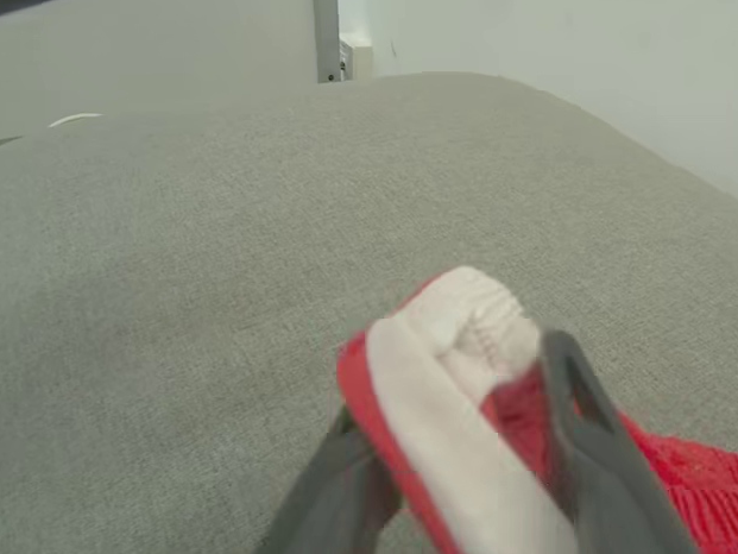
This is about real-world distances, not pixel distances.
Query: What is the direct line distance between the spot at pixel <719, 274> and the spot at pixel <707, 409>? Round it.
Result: 7 cm
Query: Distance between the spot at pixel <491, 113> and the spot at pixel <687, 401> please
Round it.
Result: 16 cm
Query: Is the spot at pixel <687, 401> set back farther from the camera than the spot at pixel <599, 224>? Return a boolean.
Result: False
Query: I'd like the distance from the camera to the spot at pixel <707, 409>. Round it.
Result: 16 cm
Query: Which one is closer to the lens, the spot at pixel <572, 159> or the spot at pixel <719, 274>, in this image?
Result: The spot at pixel <719, 274>
